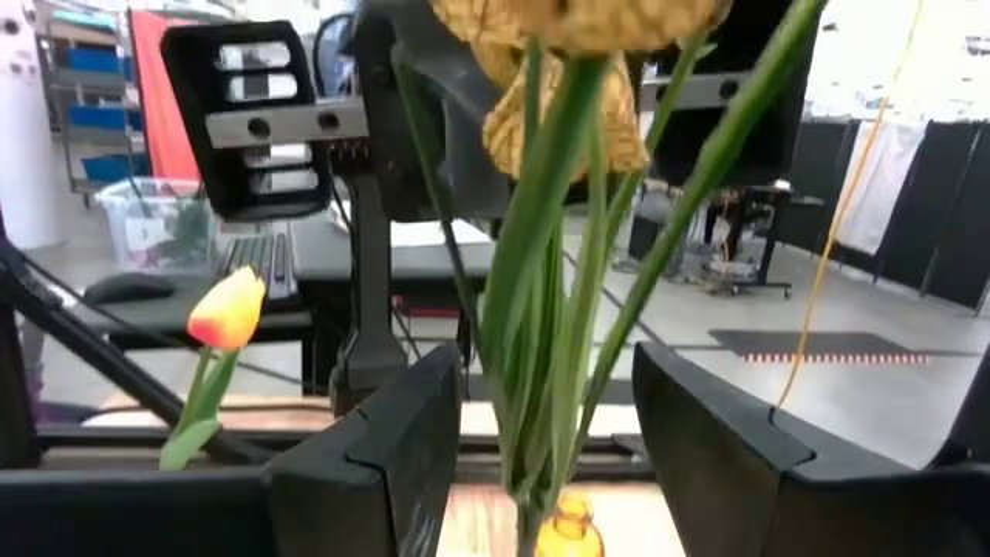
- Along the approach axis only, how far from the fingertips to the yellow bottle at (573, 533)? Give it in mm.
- 202 mm
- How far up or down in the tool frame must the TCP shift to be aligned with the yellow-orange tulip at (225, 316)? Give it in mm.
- 51 mm down
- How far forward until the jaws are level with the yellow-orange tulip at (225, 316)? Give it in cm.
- 13.6 cm
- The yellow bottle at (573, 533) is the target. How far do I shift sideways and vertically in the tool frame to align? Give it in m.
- 0.045 m right, 0.269 m down
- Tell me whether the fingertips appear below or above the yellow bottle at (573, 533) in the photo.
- above
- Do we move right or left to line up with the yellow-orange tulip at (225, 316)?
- left
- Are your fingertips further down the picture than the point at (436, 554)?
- no
